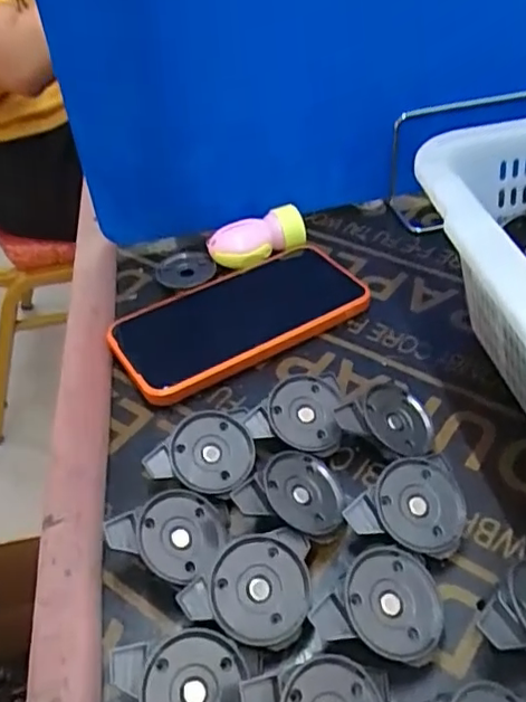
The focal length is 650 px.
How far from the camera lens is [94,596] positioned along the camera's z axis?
0.298 m

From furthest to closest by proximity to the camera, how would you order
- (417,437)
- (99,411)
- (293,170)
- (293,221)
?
(293,221)
(293,170)
(99,411)
(417,437)

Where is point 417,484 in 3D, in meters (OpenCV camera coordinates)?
(0.072, 0.062, 0.306)

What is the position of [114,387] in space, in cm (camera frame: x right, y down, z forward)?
(-9.2, 2.2, 40.1)

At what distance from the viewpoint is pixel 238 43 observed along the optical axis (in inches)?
9.11

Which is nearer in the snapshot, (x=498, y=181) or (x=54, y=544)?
(x=54, y=544)

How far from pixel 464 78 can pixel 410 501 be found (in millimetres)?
303

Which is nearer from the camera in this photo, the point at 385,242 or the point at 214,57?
the point at 214,57

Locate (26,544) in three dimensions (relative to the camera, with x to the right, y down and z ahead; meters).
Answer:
(-0.293, 0.239, 0.808)

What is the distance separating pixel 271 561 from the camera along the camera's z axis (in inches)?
11.19

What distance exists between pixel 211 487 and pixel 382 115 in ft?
0.859

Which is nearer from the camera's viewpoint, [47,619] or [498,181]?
[47,619]

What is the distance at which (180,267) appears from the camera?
1.583 ft

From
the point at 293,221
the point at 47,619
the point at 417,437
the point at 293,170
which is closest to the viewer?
the point at 47,619

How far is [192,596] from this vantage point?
0.282 m

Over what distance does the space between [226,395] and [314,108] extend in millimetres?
172

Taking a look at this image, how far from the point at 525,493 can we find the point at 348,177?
259 mm

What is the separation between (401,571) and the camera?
0.277 metres

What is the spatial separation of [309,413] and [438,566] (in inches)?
3.86

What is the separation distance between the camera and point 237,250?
466 mm

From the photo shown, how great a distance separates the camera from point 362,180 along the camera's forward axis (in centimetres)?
49.0

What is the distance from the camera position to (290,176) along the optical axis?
0.449 meters

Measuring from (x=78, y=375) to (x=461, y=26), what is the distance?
1.019 feet
